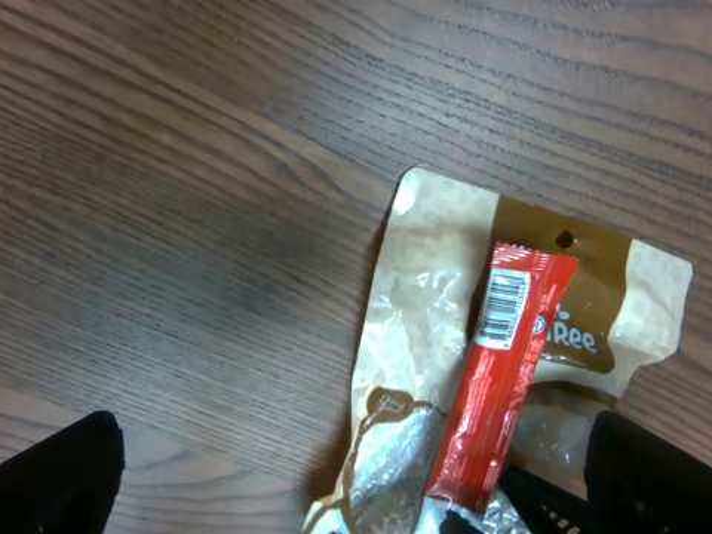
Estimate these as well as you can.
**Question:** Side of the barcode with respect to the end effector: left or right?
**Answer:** right

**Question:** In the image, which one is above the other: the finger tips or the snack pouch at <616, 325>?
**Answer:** the snack pouch at <616, 325>

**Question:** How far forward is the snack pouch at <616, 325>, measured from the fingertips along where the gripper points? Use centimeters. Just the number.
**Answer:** 11.5

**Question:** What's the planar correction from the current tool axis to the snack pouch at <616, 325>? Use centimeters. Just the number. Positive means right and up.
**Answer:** (12.5, -4.8)

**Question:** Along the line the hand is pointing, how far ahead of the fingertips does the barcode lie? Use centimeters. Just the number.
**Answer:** 9.5

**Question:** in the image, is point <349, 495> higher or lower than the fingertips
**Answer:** lower

